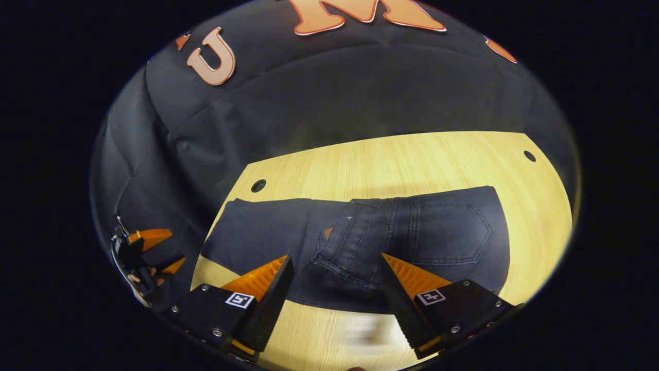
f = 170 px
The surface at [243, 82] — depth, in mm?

348

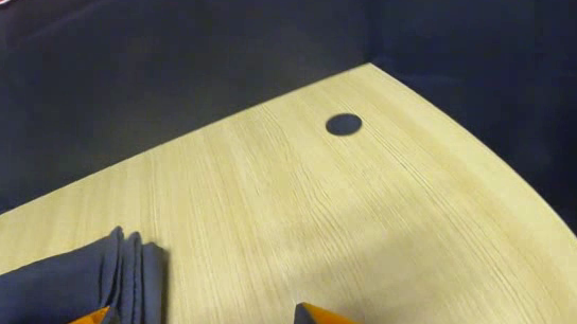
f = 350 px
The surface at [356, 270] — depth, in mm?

303

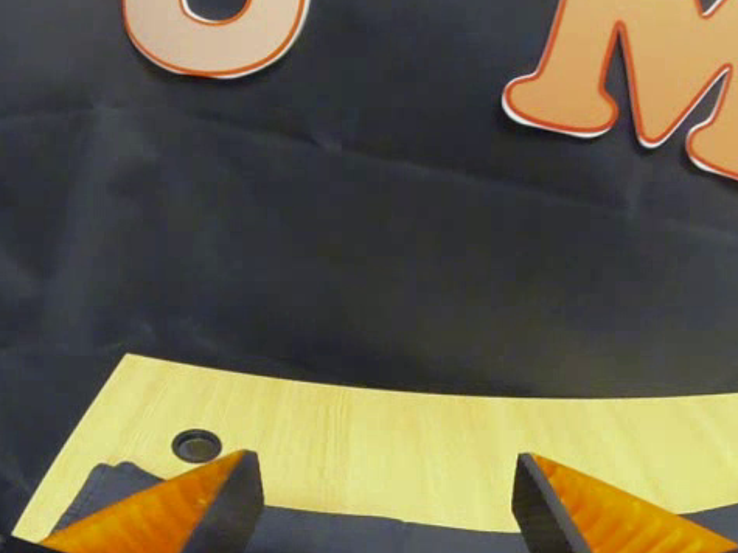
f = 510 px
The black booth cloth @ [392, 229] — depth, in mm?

570

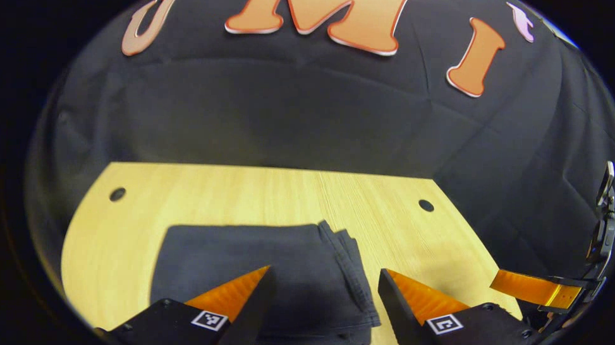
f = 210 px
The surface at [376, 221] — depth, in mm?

425

